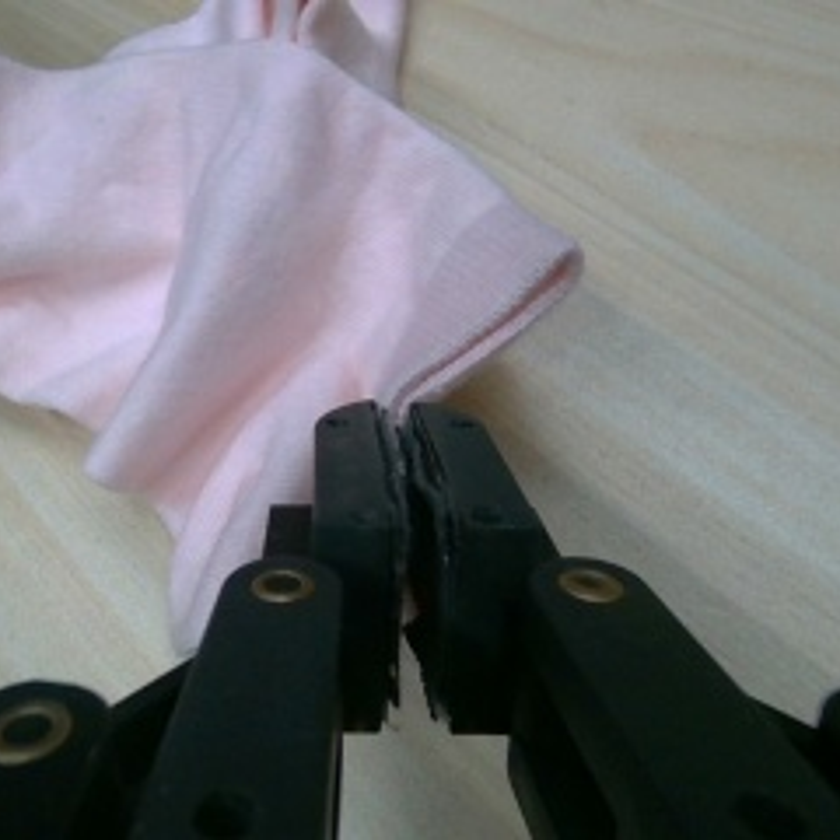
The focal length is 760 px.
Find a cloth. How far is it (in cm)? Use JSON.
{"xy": [218, 257], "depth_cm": 11.0}
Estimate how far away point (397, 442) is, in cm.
9.7
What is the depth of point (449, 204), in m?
0.110
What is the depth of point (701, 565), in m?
0.116
